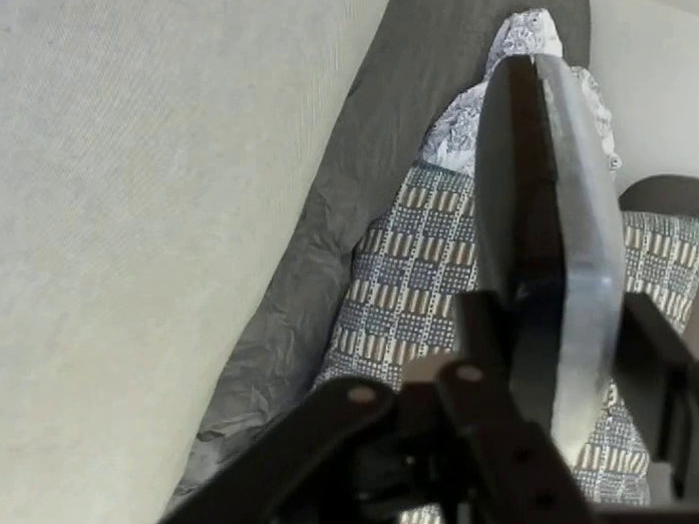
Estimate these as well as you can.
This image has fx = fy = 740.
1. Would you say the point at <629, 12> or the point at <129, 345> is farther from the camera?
the point at <629, 12>
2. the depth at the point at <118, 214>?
approx. 40.6cm
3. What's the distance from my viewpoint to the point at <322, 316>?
approx. 98.6cm
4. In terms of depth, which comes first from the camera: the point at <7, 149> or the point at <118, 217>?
the point at <7, 149>
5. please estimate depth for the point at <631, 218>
approx. 88.3cm
